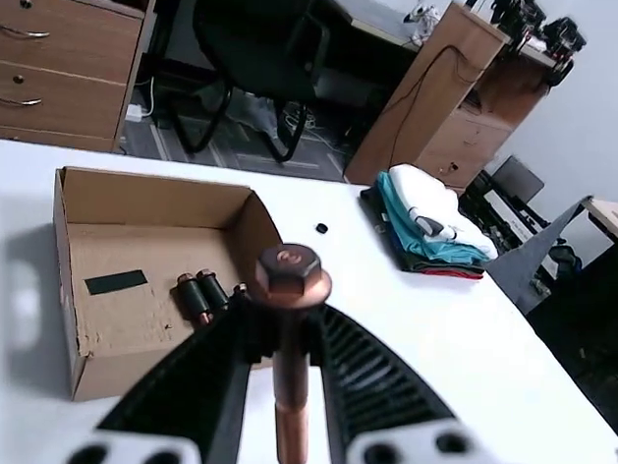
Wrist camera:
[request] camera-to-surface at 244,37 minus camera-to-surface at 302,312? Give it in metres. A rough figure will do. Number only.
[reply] 2.1
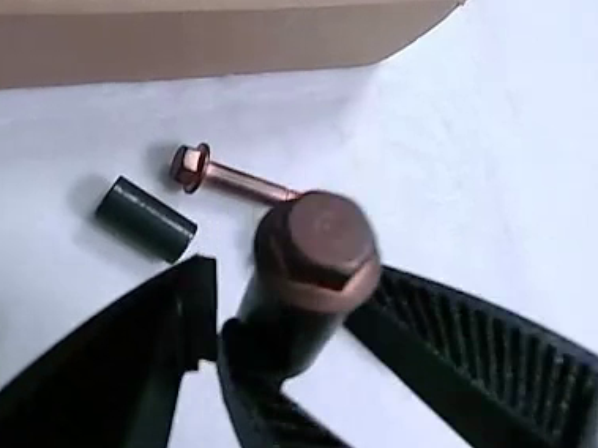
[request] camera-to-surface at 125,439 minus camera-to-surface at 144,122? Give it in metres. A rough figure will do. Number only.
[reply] -0.2
